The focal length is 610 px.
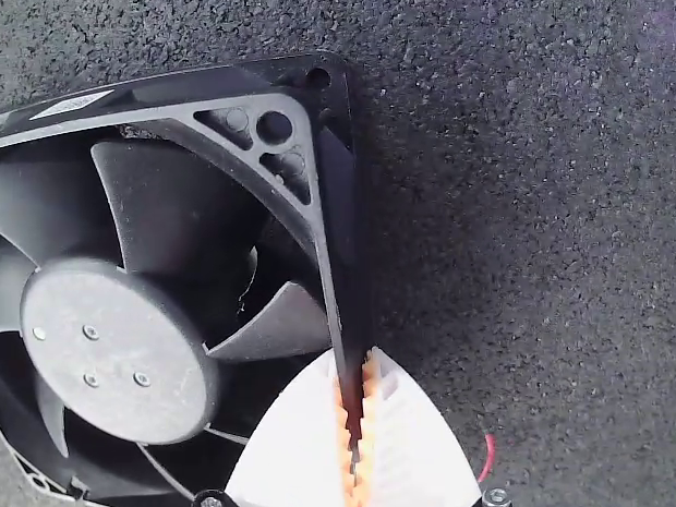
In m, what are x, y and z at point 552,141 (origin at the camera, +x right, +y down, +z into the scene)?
(0.038, -0.020, 0.101)

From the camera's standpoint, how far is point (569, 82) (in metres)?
0.095

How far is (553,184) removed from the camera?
4.11 inches

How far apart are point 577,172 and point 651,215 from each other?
0.062 feet

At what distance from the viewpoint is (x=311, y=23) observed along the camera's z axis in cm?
9.8

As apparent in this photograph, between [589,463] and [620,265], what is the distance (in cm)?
5.9

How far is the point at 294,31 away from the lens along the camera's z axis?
0.324 ft

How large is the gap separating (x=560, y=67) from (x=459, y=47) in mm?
18

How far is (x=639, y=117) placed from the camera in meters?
0.095

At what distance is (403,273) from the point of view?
0.118 meters

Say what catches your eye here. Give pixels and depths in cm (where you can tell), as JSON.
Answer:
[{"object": "blades", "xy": [155, 201]}, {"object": "thin red lead", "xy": [487, 457], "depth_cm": 13.9}]

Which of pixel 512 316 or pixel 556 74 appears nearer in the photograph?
pixel 556 74

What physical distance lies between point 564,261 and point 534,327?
0.054 ft

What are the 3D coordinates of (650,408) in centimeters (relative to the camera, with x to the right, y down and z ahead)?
(7.7, 3.8, 12.5)

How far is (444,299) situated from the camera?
0.392 ft

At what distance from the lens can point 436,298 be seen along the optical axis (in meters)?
0.119

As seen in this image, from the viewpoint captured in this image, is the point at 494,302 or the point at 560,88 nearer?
the point at 560,88
